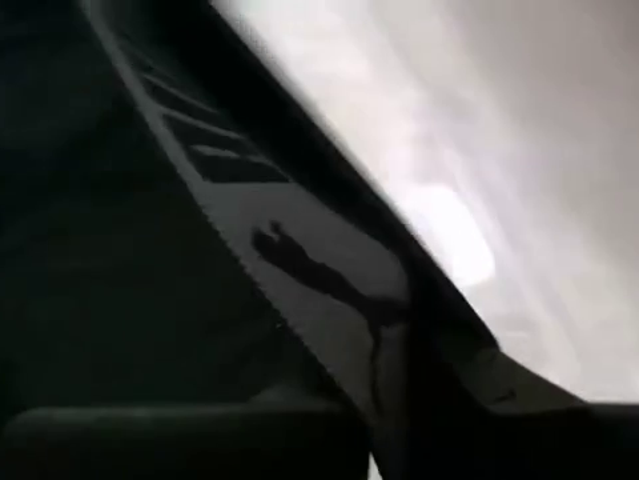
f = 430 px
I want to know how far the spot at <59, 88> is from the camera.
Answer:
8.8 inches.
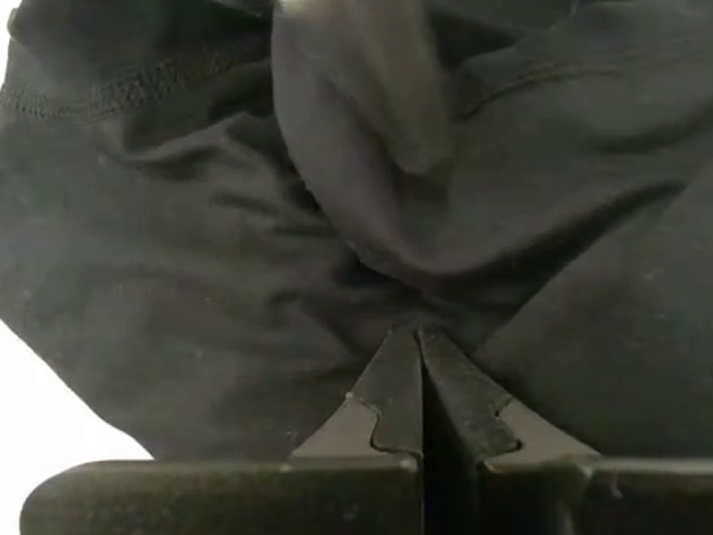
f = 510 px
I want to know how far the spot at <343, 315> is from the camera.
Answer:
4.6 inches.
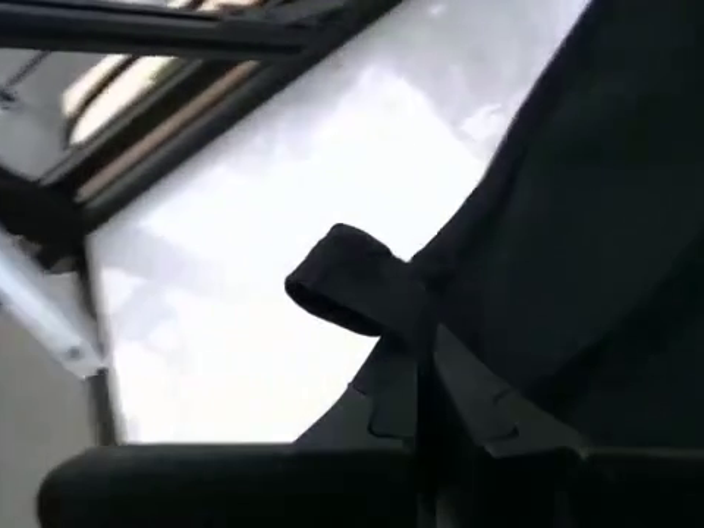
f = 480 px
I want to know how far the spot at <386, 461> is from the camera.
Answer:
1.4 inches.
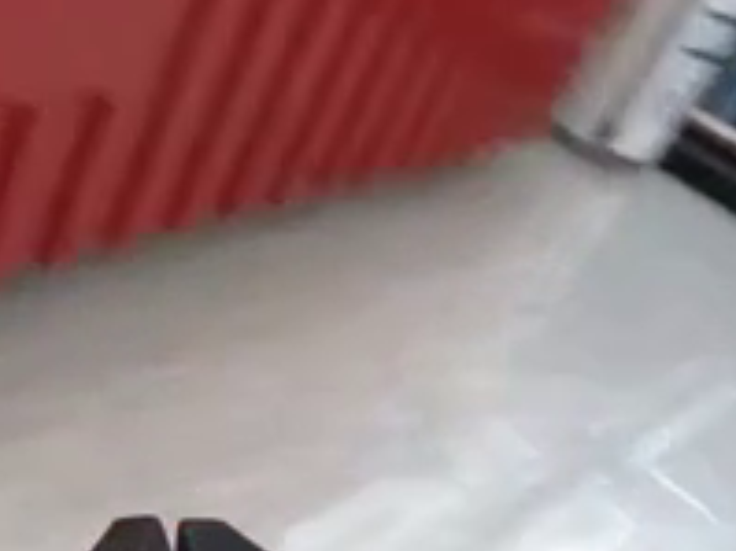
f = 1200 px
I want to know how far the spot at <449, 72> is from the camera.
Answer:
20.8 inches.
